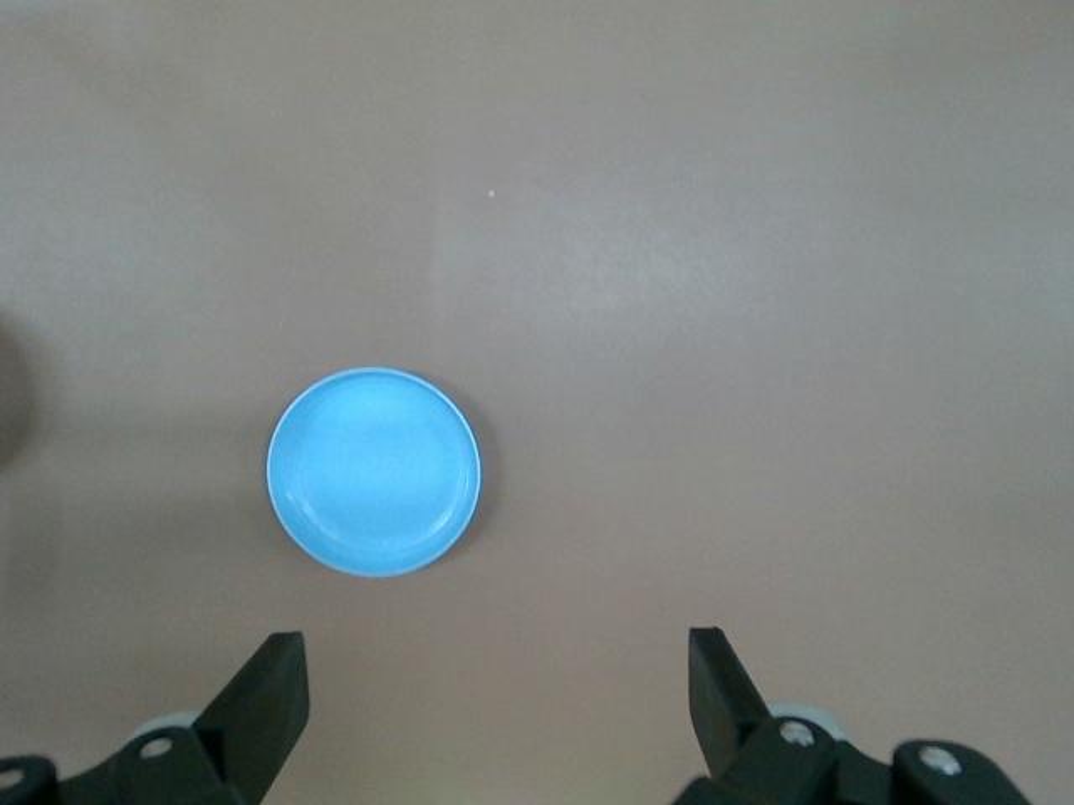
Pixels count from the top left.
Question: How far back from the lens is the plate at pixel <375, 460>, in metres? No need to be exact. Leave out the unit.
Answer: 0.62

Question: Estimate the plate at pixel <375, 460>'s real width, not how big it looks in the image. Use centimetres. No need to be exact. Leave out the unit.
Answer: 20

